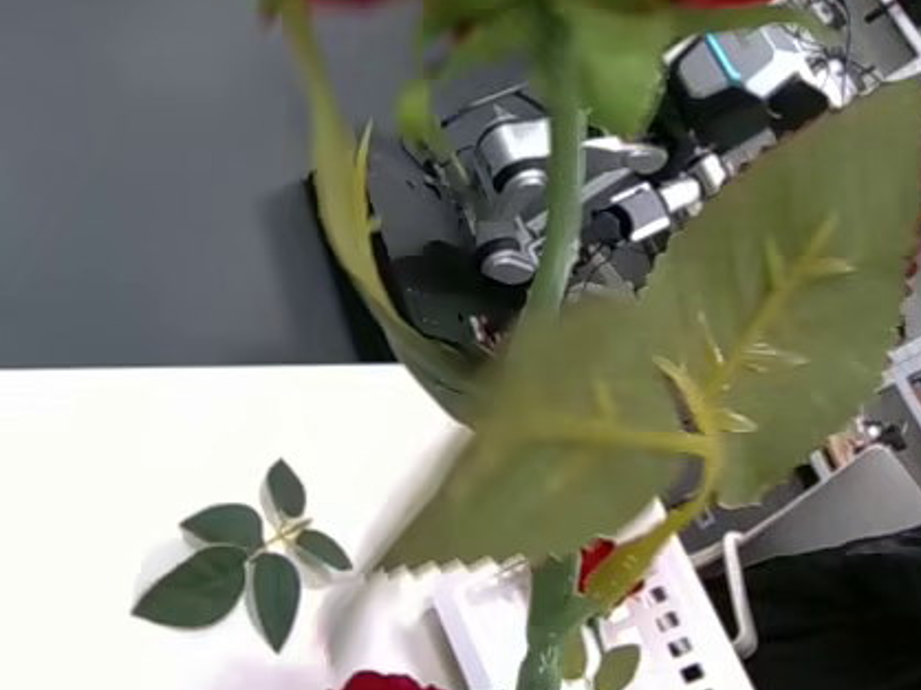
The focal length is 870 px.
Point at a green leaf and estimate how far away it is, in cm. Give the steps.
Pixel: (214, 583)
Opposite edges: (177, 566), (218, 621)
Apparent span = √((218 - 177)² + (621 - 566)²) = 69 px
Real span ≈ 4.0 cm
Distance = focal length · real span / apparent span = 870 · 4.0 / 69 = 50.4 cm
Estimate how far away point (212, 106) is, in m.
2.172
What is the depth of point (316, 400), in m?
0.666
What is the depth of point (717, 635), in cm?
79.1
